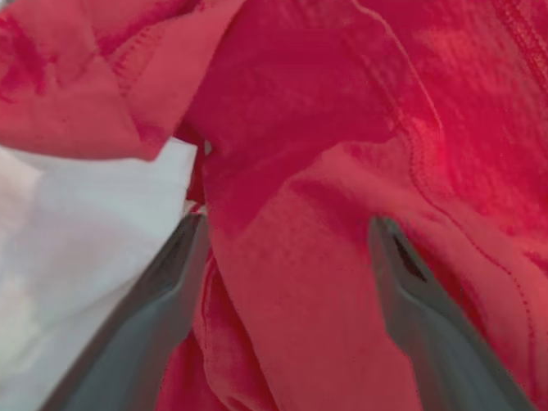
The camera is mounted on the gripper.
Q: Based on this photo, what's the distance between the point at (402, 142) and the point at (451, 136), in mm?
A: My estimate is 23 millimetres.
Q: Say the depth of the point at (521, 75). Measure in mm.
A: Maybe 143 millimetres.
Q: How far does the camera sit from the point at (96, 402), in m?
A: 0.06 metres, roughly.
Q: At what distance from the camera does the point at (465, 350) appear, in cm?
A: It's about 7 centimetres away.
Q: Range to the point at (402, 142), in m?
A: Its depth is about 0.15 metres.
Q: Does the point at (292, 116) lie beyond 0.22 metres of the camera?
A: no
